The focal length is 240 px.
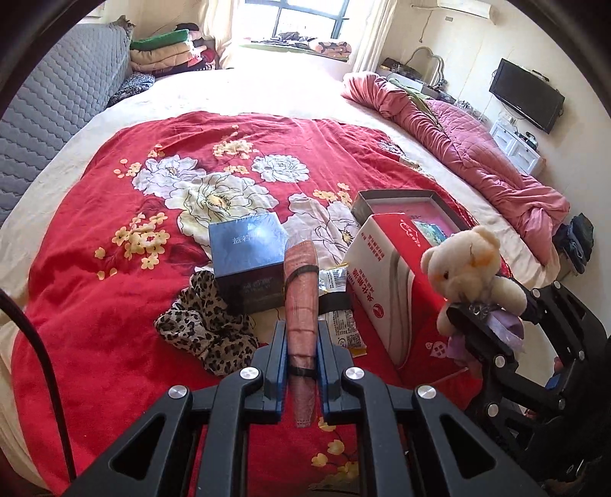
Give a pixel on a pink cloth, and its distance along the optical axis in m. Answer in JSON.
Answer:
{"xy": [301, 306], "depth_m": 0.106}

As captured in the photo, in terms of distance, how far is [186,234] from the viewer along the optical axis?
0.901 feet

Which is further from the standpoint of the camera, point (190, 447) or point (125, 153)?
point (125, 153)

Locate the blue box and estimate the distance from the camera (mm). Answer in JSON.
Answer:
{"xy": [248, 260], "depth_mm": 201}

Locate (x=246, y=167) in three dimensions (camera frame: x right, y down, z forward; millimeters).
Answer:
(-106, -185, 398)

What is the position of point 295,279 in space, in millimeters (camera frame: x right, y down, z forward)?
(-4, 6, 113)

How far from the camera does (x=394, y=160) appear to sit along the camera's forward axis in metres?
0.502

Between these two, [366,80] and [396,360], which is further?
[366,80]

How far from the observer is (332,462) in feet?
0.532

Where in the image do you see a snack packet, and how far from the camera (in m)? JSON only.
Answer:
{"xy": [344, 329], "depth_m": 0.223}

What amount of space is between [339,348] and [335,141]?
1.870ft

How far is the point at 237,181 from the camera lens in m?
0.360

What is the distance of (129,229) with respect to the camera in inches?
10.13

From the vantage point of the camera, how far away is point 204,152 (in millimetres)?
405

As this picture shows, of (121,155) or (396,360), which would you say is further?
(121,155)

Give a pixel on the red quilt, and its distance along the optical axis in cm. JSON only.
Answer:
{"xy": [114, 229], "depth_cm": 25.0}

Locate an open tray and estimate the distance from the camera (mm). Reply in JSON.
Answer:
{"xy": [401, 206], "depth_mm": 405}

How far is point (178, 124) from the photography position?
437mm

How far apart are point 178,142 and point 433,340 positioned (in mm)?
559

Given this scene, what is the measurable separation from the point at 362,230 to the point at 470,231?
12.4 centimetres

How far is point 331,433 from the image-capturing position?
17.6 centimetres

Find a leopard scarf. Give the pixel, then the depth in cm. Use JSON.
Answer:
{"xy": [206, 328], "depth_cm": 19.7}

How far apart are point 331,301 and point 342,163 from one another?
1.178ft
